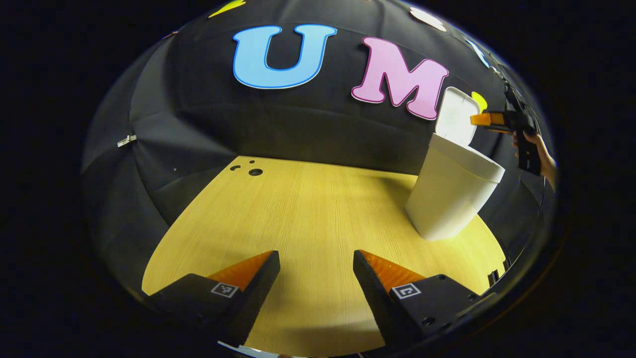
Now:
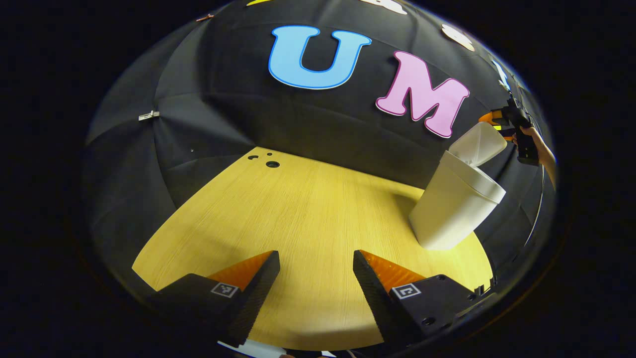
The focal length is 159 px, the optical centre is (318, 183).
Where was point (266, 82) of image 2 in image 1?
[234, 88]
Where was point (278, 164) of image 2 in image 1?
[261, 171]
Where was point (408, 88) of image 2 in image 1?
[383, 74]
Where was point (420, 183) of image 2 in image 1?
[412, 170]
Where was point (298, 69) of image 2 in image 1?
[264, 70]
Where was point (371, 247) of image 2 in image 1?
[369, 245]
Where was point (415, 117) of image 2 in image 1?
[396, 102]
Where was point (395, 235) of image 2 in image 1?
[393, 229]
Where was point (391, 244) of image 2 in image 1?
[390, 240]
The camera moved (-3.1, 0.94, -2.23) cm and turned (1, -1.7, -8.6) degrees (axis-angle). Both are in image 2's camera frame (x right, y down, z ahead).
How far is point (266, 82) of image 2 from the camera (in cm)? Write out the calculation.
In image 1: (234, 88)
Lens distortion: too large to triangulate
Depth by eye: about 42.2 cm
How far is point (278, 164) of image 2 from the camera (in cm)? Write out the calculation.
In image 1: (261, 171)
Lens distortion: small
Without the rotation = (261, 171) rotated by (-1, 1.7, 8.6) degrees = (269, 166)
Parallax in x = 269 - 278 = -9 px, too small to triangulate
Depth by eye: about 59.2 cm
